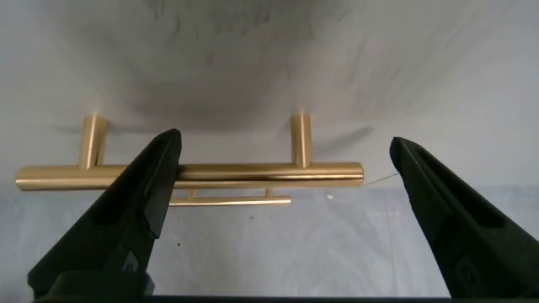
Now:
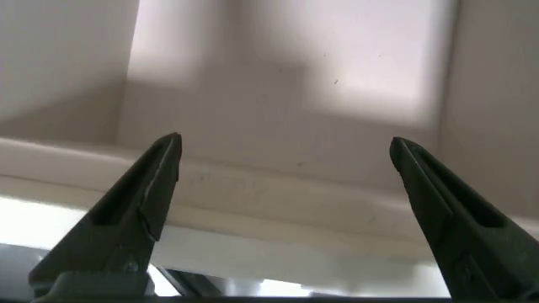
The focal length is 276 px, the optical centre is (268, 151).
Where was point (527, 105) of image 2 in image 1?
out of view
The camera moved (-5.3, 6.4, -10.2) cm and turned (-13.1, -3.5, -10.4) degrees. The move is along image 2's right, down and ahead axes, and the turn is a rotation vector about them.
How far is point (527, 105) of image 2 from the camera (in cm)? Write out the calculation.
In image 1: out of view, so can't triangulate
Depth ≈ 18.1 cm
